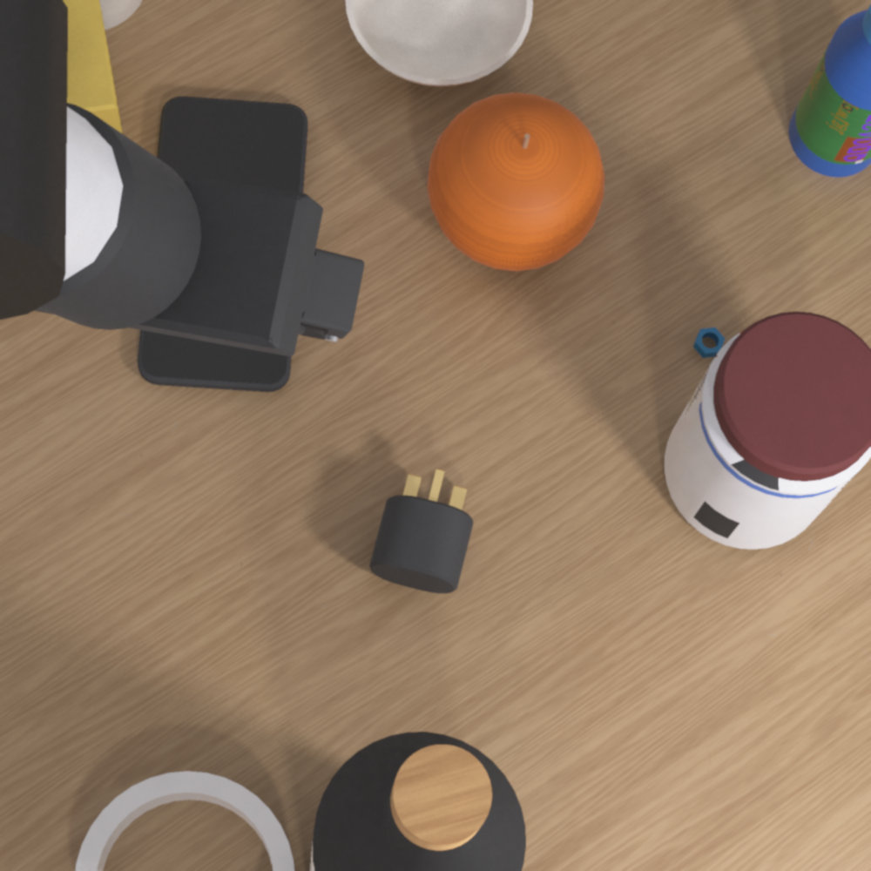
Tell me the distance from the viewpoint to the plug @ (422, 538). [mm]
910
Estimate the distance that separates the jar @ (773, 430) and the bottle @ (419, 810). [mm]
301
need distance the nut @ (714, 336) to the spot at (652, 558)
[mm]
116
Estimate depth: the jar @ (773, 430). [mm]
846
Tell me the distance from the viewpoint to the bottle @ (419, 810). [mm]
609
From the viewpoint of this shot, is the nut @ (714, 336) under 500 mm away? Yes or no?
No
